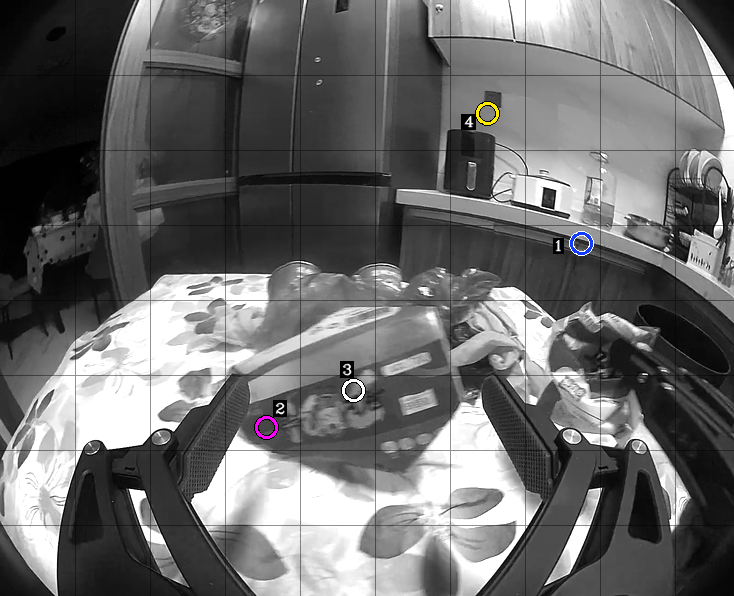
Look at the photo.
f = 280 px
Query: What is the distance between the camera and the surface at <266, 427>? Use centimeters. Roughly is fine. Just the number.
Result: 17
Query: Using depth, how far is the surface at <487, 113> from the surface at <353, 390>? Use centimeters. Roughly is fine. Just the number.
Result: 148
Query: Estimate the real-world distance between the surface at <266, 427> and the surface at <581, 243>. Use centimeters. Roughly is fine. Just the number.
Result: 94
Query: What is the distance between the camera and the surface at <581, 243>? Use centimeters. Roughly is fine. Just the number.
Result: 69
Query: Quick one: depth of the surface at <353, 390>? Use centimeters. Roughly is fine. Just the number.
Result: 15
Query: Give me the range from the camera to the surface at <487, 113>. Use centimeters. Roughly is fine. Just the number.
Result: 108
